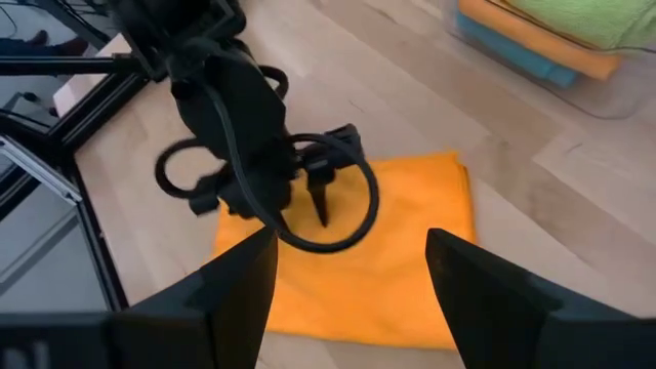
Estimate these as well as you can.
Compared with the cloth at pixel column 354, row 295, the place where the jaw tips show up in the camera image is higher.
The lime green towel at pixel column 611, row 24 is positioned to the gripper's right.
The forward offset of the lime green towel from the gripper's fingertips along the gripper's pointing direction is 8.0 inches.
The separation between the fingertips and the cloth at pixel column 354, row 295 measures 9.6 inches.
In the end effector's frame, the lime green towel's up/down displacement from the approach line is 3.3 inches up.
